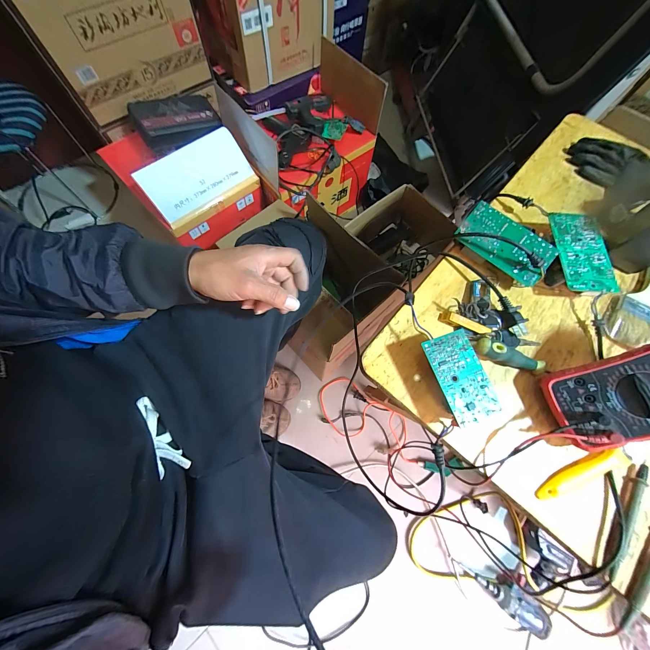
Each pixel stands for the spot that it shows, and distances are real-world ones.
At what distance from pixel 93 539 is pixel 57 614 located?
49 millimetres

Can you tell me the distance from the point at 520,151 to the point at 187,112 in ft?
2.821

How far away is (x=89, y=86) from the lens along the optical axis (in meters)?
0.680

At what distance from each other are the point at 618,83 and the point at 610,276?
41.3cm

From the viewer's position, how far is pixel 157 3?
0.651 m

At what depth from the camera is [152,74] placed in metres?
0.744

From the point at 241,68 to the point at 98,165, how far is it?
2.262ft

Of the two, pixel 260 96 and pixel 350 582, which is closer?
pixel 350 582

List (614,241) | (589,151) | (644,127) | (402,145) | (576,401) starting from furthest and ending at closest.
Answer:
(402,145) > (644,127) > (589,151) > (614,241) > (576,401)

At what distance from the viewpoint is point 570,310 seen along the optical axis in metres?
0.387

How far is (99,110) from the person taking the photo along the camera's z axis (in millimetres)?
720

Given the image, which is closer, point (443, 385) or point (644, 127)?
point (443, 385)

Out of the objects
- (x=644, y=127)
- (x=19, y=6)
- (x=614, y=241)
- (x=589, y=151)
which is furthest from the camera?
(x=644, y=127)

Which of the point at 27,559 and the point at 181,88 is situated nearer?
the point at 27,559

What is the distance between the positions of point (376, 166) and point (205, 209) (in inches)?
29.53

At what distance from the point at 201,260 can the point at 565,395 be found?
431mm

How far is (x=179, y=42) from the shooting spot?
2.394 ft

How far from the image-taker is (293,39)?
76.8 cm

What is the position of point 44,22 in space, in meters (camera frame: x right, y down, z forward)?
(-0.577, -0.623, 0.574)

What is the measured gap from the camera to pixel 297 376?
2.792 feet

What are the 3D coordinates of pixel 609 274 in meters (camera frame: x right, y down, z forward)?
(0.378, -0.068, 0.371)

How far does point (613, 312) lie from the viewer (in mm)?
380

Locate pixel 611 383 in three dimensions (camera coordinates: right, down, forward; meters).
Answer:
(0.302, 0.062, 0.295)
